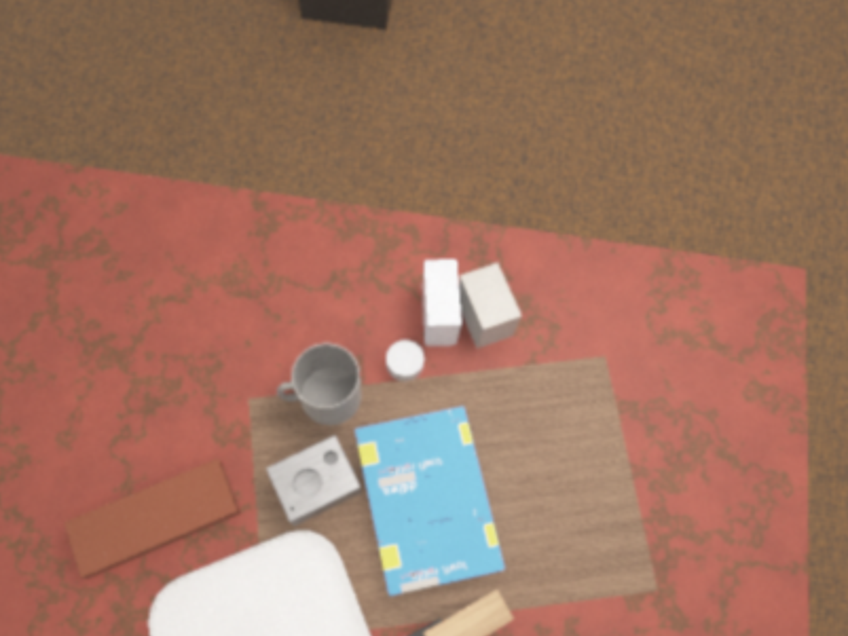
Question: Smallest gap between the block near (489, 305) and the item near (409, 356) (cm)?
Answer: 8.8

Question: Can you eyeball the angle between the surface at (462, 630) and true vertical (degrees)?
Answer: 62

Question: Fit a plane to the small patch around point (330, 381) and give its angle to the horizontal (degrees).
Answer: 1

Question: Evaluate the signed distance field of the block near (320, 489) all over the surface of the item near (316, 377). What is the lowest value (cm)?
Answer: 2.9

